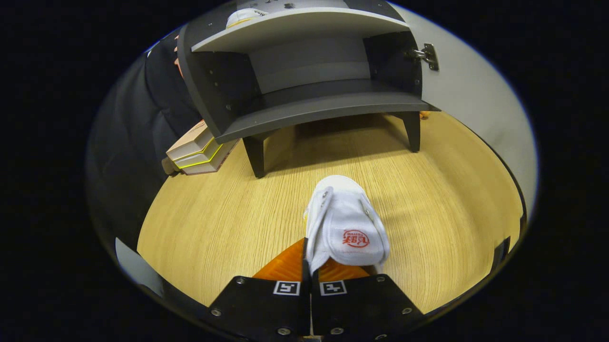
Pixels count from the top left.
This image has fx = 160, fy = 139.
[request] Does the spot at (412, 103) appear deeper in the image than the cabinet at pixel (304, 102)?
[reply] no
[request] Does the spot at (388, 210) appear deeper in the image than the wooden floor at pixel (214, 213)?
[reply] no
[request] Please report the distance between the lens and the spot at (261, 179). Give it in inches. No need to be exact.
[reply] about 11 in
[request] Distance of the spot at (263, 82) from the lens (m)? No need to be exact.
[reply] about 0.35 m
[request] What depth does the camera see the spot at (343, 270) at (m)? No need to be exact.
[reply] about 0.09 m
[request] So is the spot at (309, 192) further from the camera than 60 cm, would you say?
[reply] no
